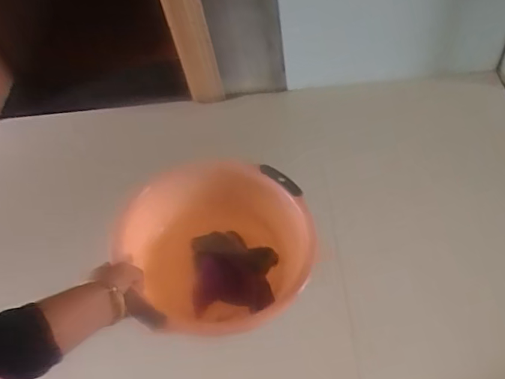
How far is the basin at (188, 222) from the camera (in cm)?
72.0
